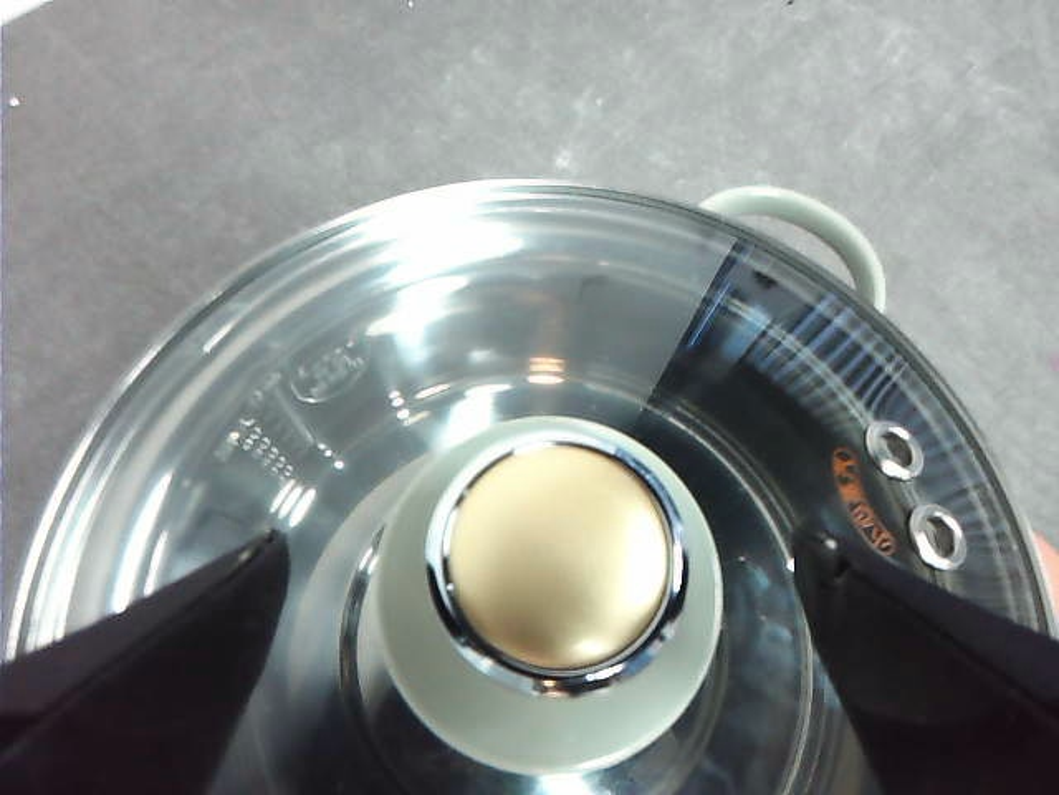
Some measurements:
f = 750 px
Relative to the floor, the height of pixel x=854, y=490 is 0.11 metres.
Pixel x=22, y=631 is 0.14 metres above the floor.
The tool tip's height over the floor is 0.19 metres.
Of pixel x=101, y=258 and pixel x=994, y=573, pixel x=994, y=573 is higher.
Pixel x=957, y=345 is 0.00 metres above the floor.
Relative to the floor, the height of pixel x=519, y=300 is 0.11 metres.
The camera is 0.32 metres above the floor.
